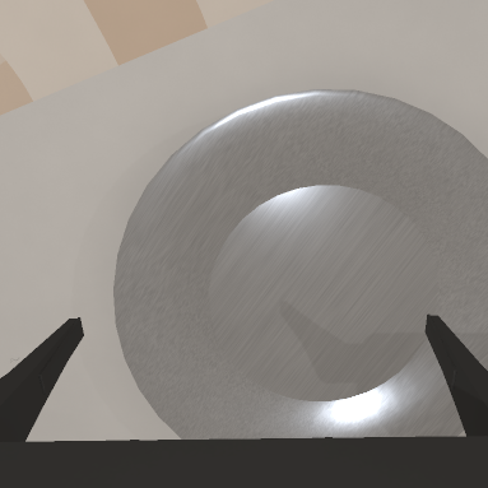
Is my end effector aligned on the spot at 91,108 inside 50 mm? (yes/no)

No.

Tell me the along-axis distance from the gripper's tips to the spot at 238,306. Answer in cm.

10.6 cm.

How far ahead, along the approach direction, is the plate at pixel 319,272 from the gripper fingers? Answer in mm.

111 mm.

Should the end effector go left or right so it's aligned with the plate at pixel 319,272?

Right.

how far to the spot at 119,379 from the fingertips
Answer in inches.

6.6 in.

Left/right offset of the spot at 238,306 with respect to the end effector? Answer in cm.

Left 1.7 cm.

